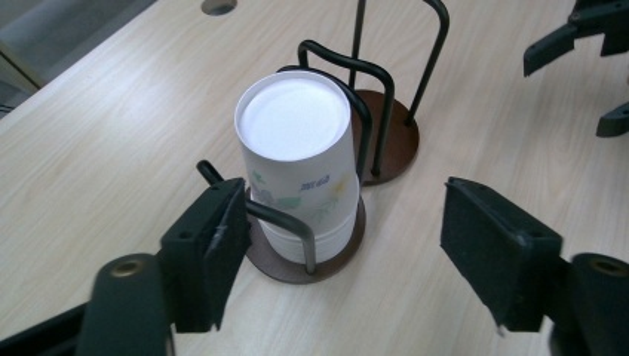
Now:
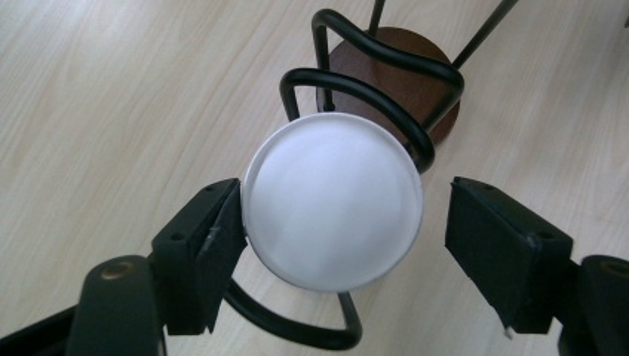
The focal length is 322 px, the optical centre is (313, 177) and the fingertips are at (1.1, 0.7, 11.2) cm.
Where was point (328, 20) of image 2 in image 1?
[307, 44]
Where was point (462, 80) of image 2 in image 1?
[391, 82]
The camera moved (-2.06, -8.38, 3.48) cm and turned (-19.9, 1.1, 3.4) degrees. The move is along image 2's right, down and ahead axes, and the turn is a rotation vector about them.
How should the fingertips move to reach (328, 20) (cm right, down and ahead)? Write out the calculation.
Match in image 1: (307, 44)
Lens distortion: small
With the camera's turn undone = (307, 44) rotated by (19.9, -1.1, -3.4) degrees = (285, -116)
Parallax in y = -116 - 20 = -136 px
Pixels from centre = -116 - 177 = -293 px
Depth = (focal length * move down - pixels from centre * move ahead) / parallax = (322 * (-8.38) - (-293) * 3.48) / (-136) = (-2698.36 - (-1019.64)) / (-136) = -1678.72 / (-136) = 12.3 cm
Right of the camera = (x - centre x) * depth / focal length = (328 - 313) * 12.3 / 322 = 0.6 cm
Down from the camera = (y - centre y) * depth / focal length = (20 - 177) * 12.3 / 322 = -6.0 cm
Offset = (right, down, depth) - fingertips = (0.6, -6.0, 12.3) - (1.1, 0.7, 11.2) = (-0.5, -6.7, 1.1) cm
Would the fingertips close on that exact spot? no
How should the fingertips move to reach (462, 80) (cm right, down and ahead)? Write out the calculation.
Match in image 1: (391, 82)
Lens distortion: small
With the camera's turn undone = (391, 82) rotated by (19.9, -1.1, -3.4) degrees = (388, -65)
Parallax in y = -65 - 80 = -145 px
Pixels from centre = -65 - 177 = -242 px
Depth = (focal length * move down - pixels from centre * move ahead) / parallax = (322 * (-8.38) - (-242) * 3.48) / (-145) = (-2698.36 - (-842.16)) / (-145) = -1856.2 / (-145) = 12.8 cm
Right of the camera = (x - centre x) * depth / focal length = (462 - 313) * 12.8 / 322 = 5.9 cm
Down from the camera = (y - centre y) * depth / focal length = (80 - 177) * 12.8 / 322 = -3.9 cm
Offset = (right, down, depth) - fingertips = (5.9, -3.9, 12.8) - (1.1, 0.7, 11.2) = (4.8, -4.6, 1.6) cm
Would the fingertips close on that exact spot? no
